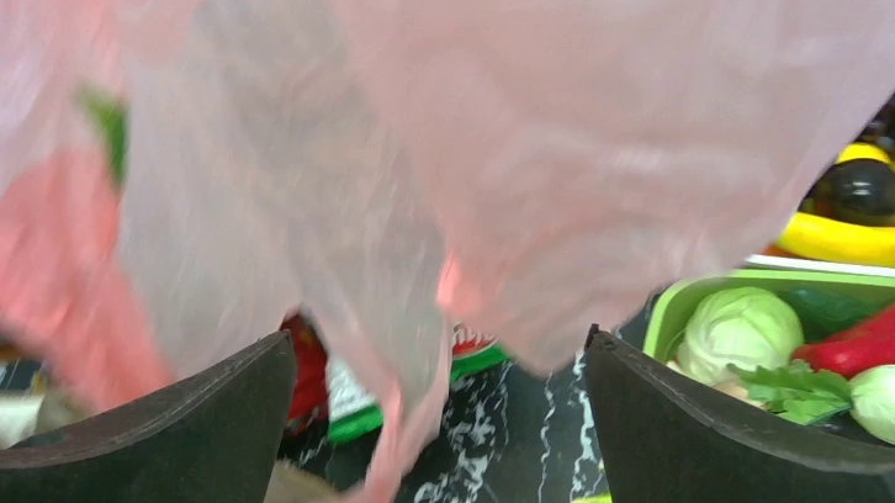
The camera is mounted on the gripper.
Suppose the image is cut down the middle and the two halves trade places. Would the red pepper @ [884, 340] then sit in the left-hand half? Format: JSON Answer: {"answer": "yes"}
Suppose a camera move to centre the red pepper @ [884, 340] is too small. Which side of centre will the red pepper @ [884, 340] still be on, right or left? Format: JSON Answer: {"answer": "right"}
